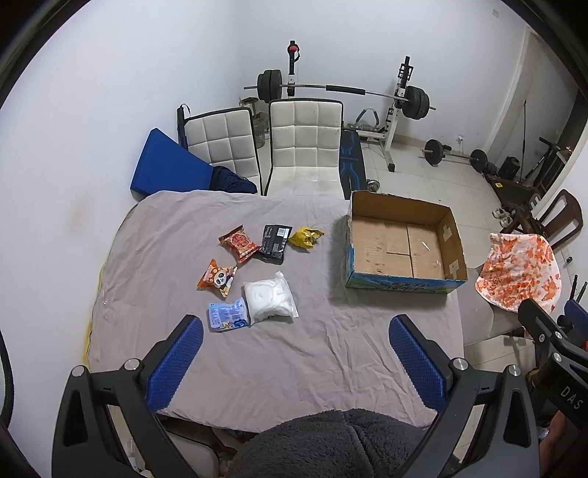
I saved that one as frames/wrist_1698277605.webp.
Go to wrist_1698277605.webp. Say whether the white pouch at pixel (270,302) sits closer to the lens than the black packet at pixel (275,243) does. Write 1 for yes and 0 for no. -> 1
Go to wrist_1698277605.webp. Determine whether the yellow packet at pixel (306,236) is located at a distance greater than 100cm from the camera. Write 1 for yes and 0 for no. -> 0
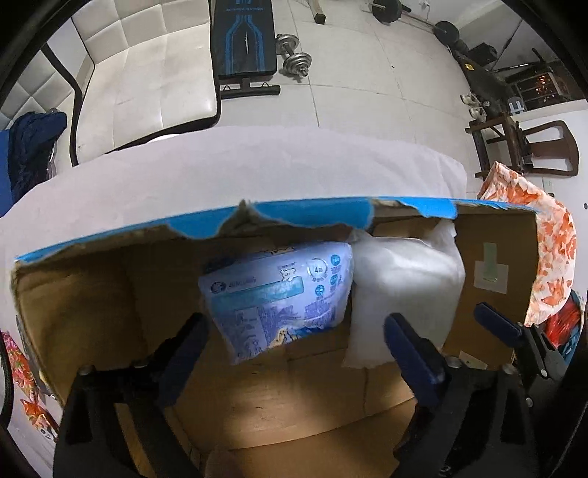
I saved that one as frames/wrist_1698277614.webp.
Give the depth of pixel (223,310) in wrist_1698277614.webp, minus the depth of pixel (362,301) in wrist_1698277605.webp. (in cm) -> -44.9cm
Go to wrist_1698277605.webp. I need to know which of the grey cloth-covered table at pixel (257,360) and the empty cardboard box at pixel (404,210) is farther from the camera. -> the empty cardboard box
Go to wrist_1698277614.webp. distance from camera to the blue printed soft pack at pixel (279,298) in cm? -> roughly 12.5cm
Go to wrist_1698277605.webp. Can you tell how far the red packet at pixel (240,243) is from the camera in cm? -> roughly 63.5cm
